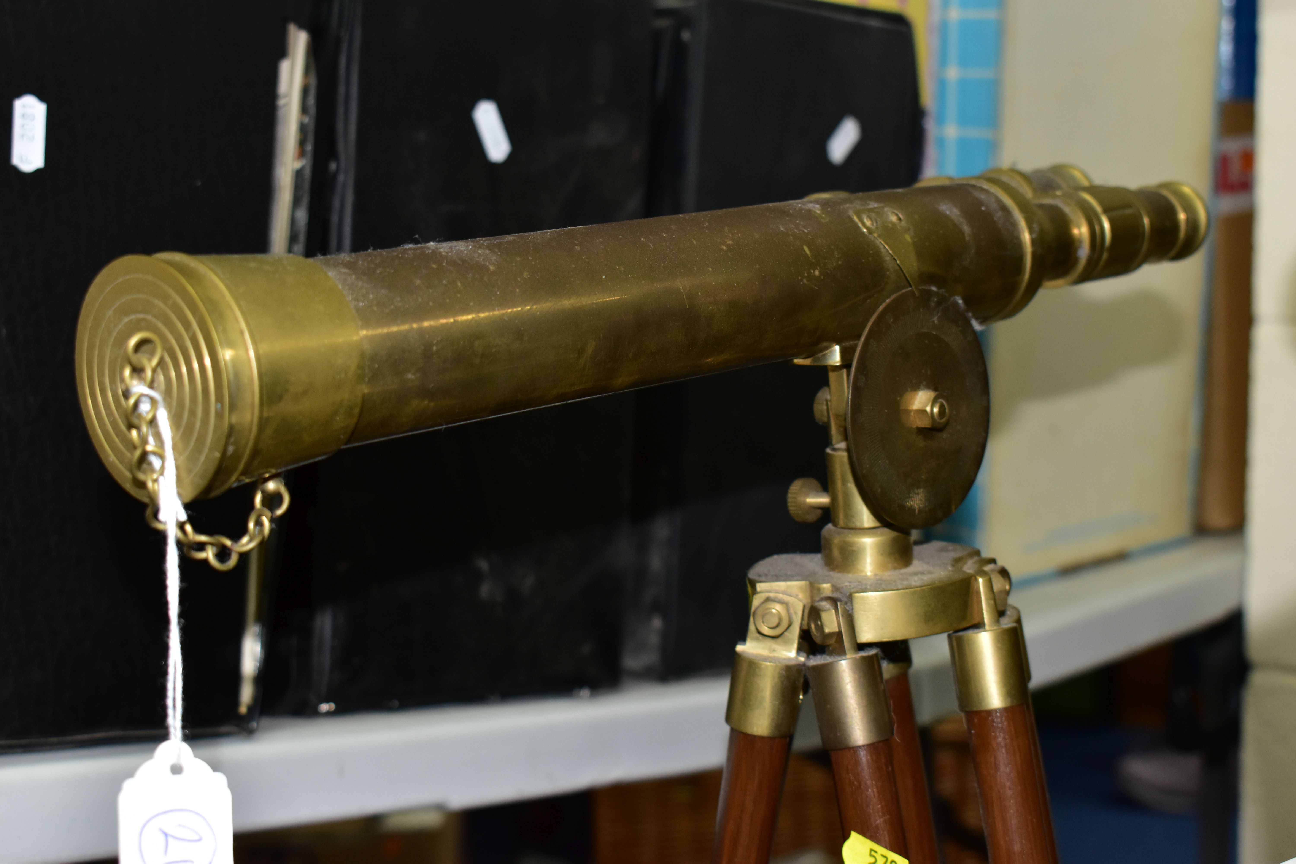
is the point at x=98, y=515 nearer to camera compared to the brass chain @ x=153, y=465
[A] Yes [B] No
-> [B] No
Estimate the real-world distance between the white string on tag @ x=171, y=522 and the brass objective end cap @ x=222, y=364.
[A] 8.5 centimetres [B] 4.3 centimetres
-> [B] 4.3 centimetres
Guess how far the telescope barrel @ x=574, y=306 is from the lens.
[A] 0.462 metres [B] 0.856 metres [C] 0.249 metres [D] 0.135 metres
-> [A] 0.462 metres
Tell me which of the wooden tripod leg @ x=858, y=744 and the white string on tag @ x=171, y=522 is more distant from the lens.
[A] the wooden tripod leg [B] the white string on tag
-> [A] the wooden tripod leg
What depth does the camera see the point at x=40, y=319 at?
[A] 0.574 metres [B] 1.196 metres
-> [A] 0.574 metres
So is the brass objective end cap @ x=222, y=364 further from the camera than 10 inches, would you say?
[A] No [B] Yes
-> [B] Yes
